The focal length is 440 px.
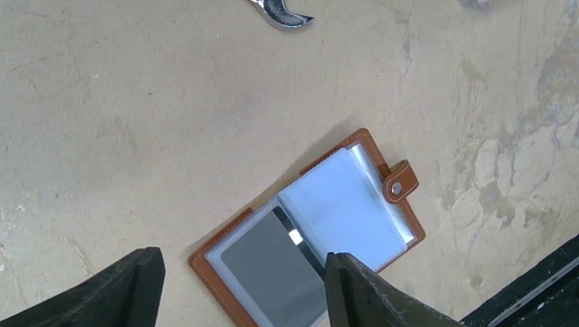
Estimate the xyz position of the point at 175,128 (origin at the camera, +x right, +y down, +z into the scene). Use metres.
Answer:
(-0.075, -0.023, 0.284)

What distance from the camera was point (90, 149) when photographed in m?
0.264

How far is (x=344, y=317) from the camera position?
11.7cm

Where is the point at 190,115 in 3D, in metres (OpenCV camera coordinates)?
(-0.066, -0.032, 0.288)

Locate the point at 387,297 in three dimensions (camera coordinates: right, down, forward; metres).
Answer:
(0.022, 0.030, 0.097)

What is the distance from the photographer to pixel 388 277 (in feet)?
1.154

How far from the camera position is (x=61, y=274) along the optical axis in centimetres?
25.8

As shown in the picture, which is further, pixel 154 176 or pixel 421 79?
pixel 421 79

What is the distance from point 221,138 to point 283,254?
9.1 cm

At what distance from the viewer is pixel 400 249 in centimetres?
33.6

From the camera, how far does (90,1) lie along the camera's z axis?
263mm

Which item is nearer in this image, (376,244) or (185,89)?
(185,89)

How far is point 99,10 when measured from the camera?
26.5cm

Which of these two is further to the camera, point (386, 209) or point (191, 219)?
point (386, 209)

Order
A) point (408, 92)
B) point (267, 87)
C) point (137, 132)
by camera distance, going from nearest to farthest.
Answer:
point (137, 132)
point (267, 87)
point (408, 92)

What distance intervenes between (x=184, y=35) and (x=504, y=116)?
28.3 cm

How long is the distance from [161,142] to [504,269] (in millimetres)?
325

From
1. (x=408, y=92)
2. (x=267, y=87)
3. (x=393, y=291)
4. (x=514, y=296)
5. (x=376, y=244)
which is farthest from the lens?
(x=514, y=296)

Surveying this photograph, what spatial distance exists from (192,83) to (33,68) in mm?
94

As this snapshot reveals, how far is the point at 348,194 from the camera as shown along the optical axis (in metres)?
0.317

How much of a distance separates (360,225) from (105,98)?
0.196 metres

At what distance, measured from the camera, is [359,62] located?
33.6 centimetres

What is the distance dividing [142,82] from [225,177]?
0.082 metres
